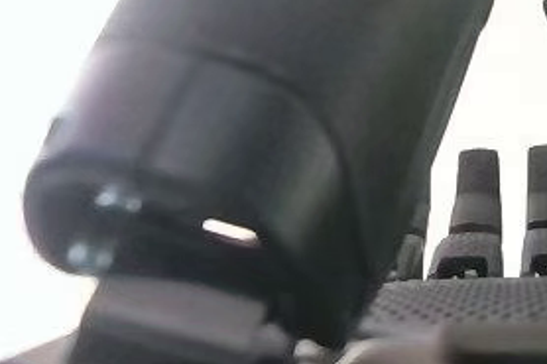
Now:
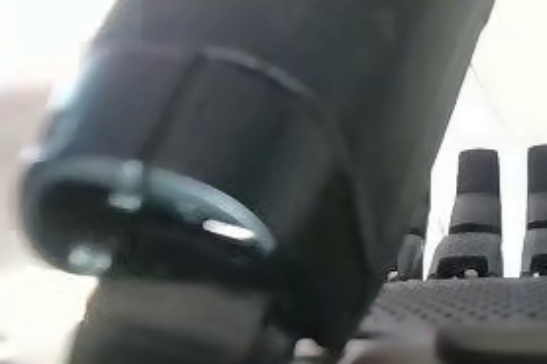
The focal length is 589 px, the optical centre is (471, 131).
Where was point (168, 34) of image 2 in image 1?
on the gripper
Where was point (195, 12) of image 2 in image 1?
on the gripper
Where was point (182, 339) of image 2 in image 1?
on the gripper
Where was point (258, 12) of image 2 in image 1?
on the gripper
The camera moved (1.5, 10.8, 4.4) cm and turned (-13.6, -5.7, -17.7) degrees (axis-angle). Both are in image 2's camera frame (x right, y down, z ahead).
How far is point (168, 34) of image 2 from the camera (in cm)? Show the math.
In image 1: it moves with the camera, so can't triangulate
Depth by eye: about 5.5 cm
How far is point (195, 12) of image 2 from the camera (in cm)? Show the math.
In image 1: it moves with the camera, so can't triangulate
Depth by eye: about 5.5 cm
